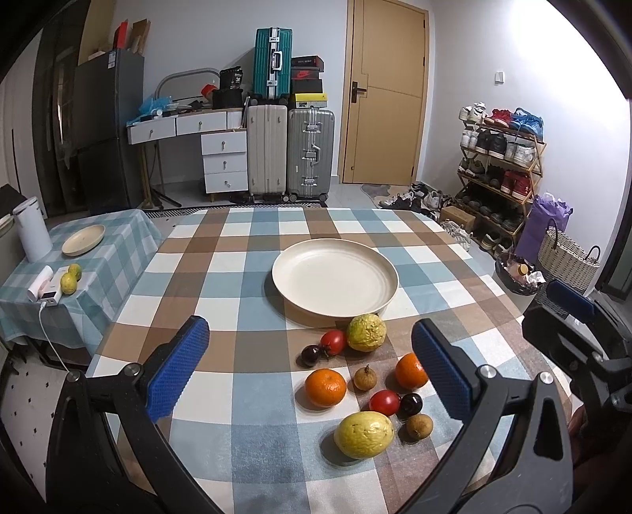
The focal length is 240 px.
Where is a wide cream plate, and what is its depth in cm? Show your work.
Position in the image: (328, 277)
Opposite edges: (273, 266), (396, 289)
Span in the image = sqrt((396 - 273)^2 + (289 - 266)^2) = 125 px
True span ≈ 19.8 cm
Depth = focal length * true span / span in the image = 240 * 19.8 / 125 = 38.0 cm
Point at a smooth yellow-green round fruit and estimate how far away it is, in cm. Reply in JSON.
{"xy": [363, 434], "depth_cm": 15.1}
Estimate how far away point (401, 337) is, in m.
0.297
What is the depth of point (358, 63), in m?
1.835
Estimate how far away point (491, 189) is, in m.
1.309
